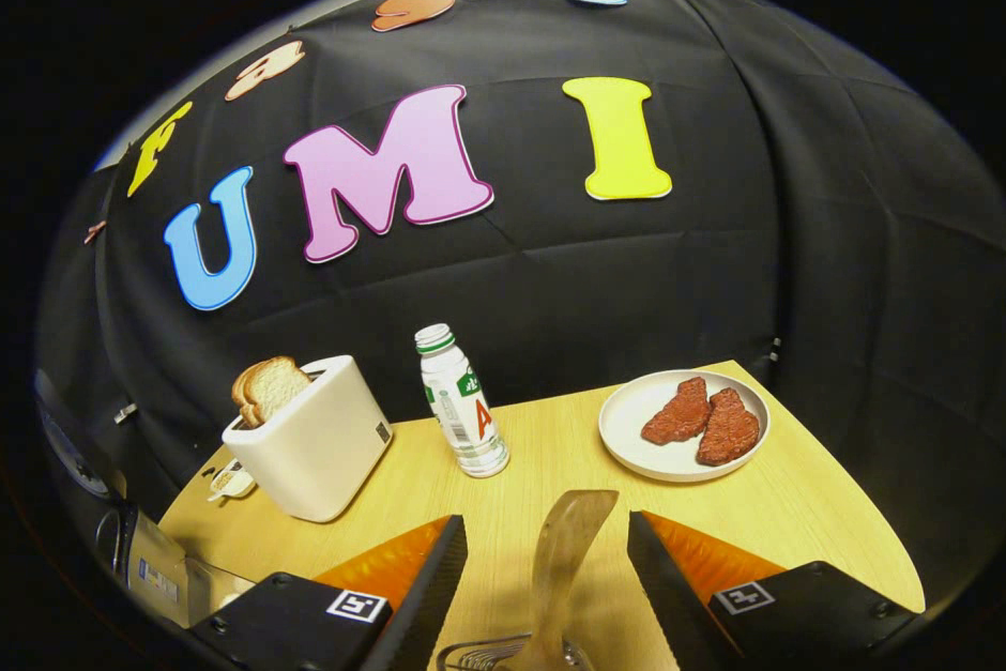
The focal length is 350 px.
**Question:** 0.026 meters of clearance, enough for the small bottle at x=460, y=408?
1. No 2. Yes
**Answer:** 1. No

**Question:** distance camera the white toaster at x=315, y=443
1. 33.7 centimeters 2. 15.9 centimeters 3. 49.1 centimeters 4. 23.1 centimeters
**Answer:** 1. 33.7 centimeters

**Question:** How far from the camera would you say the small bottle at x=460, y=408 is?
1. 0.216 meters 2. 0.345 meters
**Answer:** 2. 0.345 meters

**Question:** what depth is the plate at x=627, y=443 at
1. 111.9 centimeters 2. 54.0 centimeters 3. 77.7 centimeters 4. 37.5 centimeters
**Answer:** 4. 37.5 centimeters

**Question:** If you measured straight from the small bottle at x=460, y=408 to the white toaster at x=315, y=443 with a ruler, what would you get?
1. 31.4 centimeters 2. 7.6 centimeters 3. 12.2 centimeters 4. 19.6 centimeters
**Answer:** 4. 19.6 centimeters

